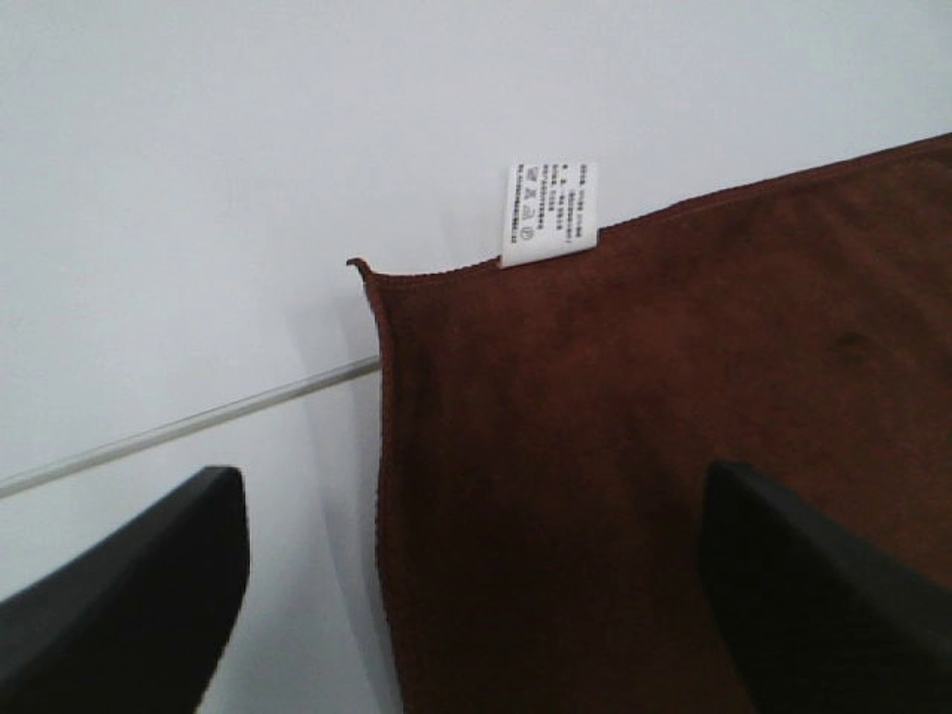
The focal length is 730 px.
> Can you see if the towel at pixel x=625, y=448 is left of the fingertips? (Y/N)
N
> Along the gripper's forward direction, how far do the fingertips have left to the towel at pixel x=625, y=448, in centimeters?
around 6.3cm
